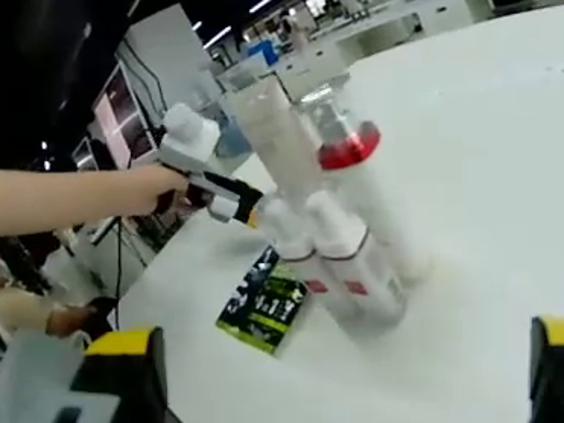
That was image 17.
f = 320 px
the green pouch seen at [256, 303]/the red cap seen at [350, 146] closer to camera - The red cap
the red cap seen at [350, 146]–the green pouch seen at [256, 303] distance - 0.209 meters
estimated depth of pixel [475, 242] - 0.226 meters
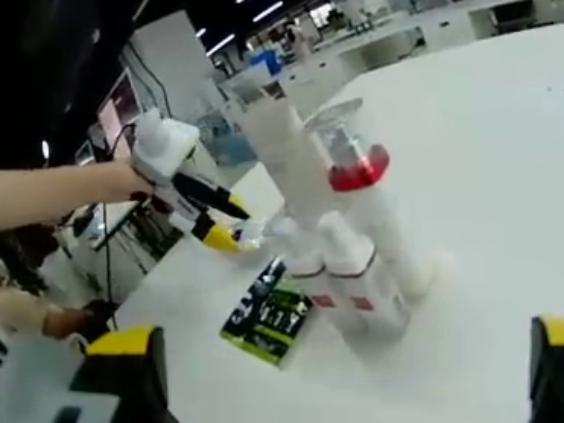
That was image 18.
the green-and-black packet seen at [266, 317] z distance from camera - 0.327 meters
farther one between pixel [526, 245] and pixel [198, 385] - Pixel [198, 385]
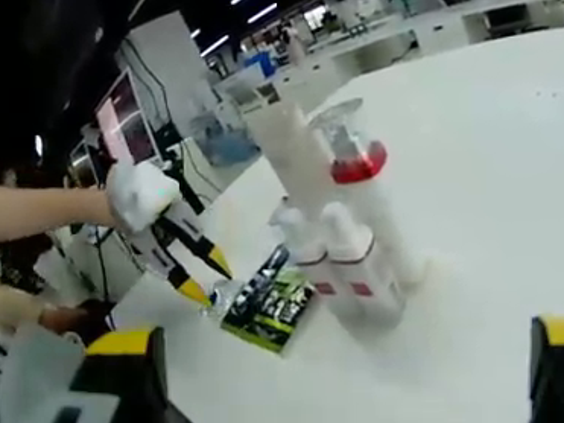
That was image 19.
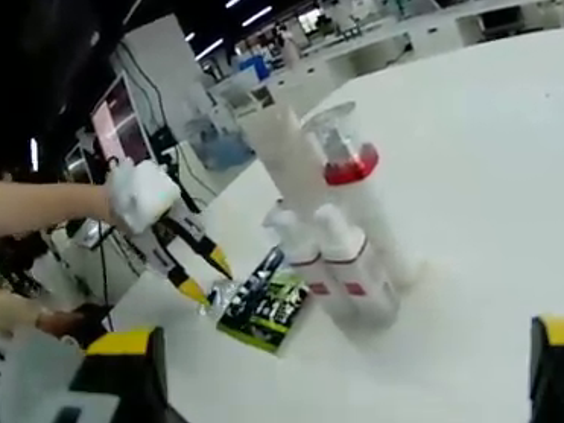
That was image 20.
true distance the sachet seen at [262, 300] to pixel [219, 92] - 3.714 meters
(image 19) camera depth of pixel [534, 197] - 0.246 meters
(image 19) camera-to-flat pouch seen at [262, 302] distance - 0.353 meters
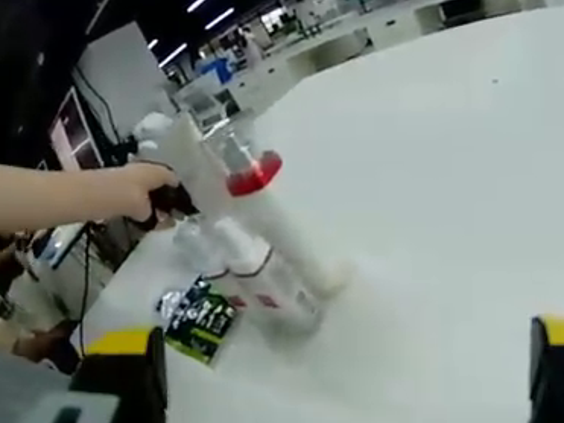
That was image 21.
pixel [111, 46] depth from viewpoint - 3.704 meters
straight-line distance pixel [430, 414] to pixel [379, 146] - 0.359 meters
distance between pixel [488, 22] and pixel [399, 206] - 0.843 meters
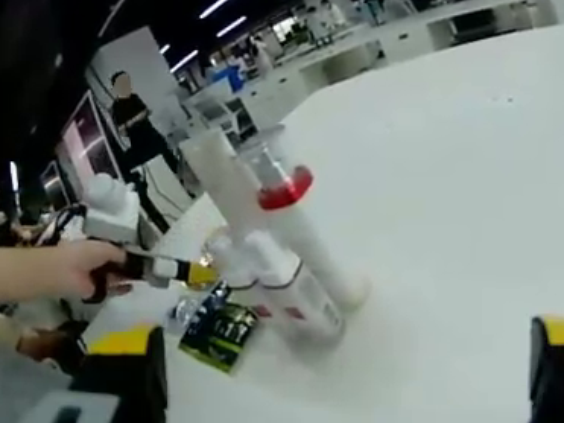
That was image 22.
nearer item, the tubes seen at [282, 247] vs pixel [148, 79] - The tubes seen at [282, 247]
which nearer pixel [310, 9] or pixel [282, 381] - Pixel [282, 381]
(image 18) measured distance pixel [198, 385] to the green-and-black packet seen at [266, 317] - 0.111 meters
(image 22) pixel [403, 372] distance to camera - 0.195 meters
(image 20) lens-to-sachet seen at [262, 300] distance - 0.356 meters
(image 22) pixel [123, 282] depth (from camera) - 0.367 meters
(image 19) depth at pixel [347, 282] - 0.229 meters
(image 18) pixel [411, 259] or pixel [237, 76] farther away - Pixel [237, 76]
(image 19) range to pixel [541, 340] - 0.070 meters
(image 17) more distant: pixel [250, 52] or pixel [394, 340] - Pixel [250, 52]
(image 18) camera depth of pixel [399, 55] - 3.237 meters
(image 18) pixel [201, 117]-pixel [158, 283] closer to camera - Pixel [158, 283]
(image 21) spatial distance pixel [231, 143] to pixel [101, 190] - 0.203 meters
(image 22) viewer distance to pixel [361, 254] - 0.323 meters
